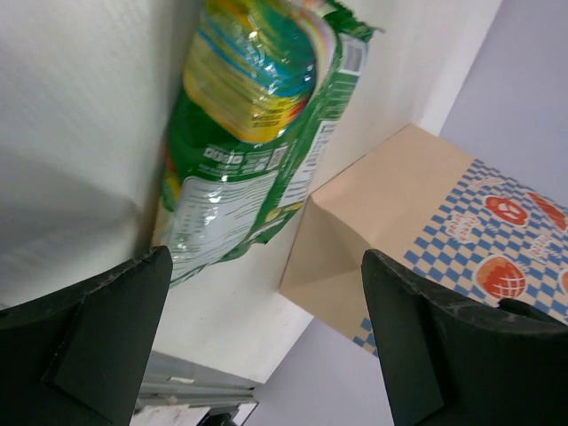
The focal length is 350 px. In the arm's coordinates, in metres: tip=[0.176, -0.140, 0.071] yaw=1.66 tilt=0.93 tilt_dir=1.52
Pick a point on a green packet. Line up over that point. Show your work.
Green packet: pixel (232, 191)
Spot straight below the gripper: (212, 219)
Gap right in the image ≈ 0.013 m
Gap up in the image ≈ 0.010 m
Image right, in the arm's axes = (cos(yaw), sin(yaw)) = (cos(1.66), sin(1.66)) = (-0.089, 0.996)
Image up, in the arm's axes = (-sin(yaw), cos(yaw)) = (-0.996, -0.089)
Move = gap right · image right + gap up · image up = 0.013 · (-0.089, 0.996) + 0.010 · (-0.996, -0.089) = (-0.011, 0.012) m
Target = tip + move = (0.176, -0.140) + (-0.011, 0.012) = (0.165, -0.128) m
Length of the move = √((-0.011)² + 0.012²) = 0.016 m
Lined up already (within 0.02 m)? 0.016 < 0.02, so yes
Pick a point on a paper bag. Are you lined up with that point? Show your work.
Paper bag: pixel (472, 230)
Spot straight below the gripper: (212, 219)
Gap right in the image ≈ 0.204 m
Gap up in the image ≈ -0.161 m
Image right, in the arm's axes = (cos(yaw), sin(yaw)) = (cos(1.66), sin(1.66)) = (-0.089, 0.996)
Image up, in the arm's axes = (-sin(yaw), cos(yaw)) = (-0.996, -0.089)
Move = gap right · image right + gap up · image up = 0.204 · (-0.089, 0.996) + (-0.161) · (-0.996, -0.089) = (0.142, 0.218) m
Target = tip + move = (0.176, -0.140) + (0.142, 0.218) = (0.318, 0.078) m
Length of the move = √(0.142² + 0.218²) = 0.260 m
Lined up (within 0.02 m)? 0.260 ≥ 0.02, so no
